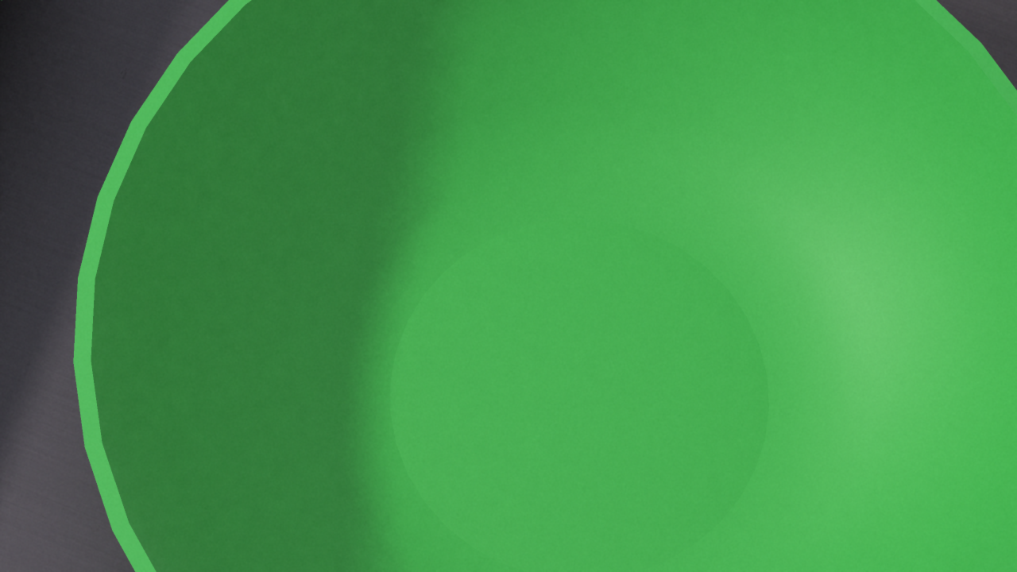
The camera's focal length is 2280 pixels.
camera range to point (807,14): 436 mm
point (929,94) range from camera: 428 mm
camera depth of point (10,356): 447 mm
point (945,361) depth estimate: 427 mm
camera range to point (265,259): 437 mm
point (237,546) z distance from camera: 409 mm
